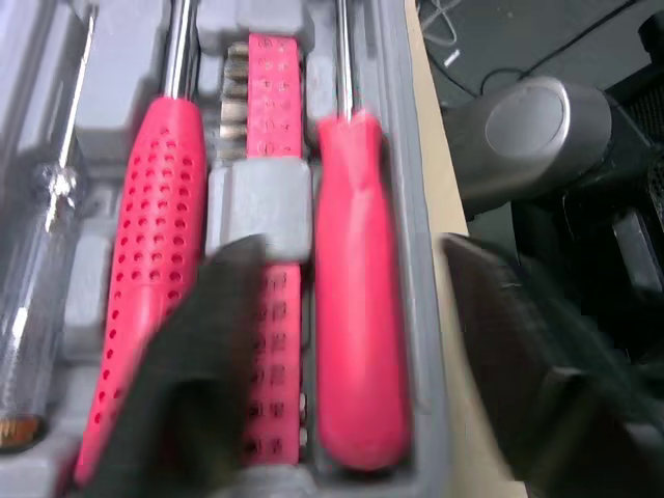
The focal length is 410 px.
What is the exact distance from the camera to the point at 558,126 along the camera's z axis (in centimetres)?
28.2

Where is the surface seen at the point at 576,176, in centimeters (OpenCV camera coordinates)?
(18.0, -5.2, 29.8)

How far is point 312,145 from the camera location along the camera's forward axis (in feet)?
0.413

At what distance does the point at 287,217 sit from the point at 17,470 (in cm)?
7.8

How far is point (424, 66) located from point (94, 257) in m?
0.135

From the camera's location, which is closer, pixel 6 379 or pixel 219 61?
pixel 6 379

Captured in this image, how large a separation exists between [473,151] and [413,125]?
0.251 metres

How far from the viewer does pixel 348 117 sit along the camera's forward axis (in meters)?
0.123

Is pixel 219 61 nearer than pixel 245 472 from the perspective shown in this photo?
No

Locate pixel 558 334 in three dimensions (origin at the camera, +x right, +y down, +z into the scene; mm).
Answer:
(36, 14, 64)

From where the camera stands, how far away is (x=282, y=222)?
0.106 m

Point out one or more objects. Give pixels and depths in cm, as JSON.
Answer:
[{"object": "bit holder", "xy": [273, 126], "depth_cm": 11.9}, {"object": "pink screwdriver", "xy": [359, 342], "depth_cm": 8.7}]

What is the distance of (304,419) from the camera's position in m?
0.091

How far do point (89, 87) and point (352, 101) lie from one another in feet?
0.252

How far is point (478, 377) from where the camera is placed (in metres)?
0.085

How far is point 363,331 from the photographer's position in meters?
0.088

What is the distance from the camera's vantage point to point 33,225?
0.104m

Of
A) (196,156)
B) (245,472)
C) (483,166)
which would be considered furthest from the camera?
(483,166)
